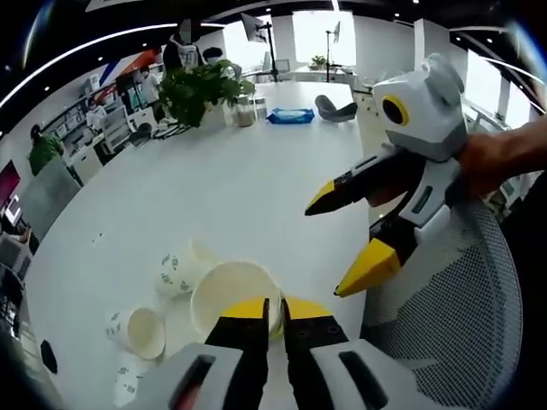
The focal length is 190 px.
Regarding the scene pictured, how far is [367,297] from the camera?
21.9 cm

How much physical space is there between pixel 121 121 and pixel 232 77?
249.3cm

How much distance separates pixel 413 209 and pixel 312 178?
0.990 ft

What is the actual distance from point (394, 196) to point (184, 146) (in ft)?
2.208

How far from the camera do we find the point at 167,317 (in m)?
0.212

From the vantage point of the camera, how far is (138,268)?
0.900 ft

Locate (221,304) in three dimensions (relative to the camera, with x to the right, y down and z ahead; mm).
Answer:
(-44, 82, 139)

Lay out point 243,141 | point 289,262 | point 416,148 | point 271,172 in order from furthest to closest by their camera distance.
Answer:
point 243,141, point 271,172, point 289,262, point 416,148

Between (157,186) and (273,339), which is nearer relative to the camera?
(273,339)

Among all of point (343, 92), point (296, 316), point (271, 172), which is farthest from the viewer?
point (343, 92)

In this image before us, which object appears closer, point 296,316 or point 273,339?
point 296,316

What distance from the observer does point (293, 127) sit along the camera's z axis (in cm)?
63.0

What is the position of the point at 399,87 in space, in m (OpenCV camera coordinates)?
(0.098, -0.092, 0.103)

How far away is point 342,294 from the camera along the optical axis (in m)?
0.121

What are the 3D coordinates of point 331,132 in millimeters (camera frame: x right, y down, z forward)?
(193, -245, 586)

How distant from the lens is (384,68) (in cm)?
311.4

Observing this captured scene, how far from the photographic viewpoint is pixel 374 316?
19.8cm

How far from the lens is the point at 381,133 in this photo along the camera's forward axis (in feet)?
7.469

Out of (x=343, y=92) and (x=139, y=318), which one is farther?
(x=343, y=92)

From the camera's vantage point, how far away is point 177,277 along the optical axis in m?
0.210

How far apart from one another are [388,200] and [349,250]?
112 mm

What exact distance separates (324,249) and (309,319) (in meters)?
0.215

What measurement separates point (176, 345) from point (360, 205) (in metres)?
0.385
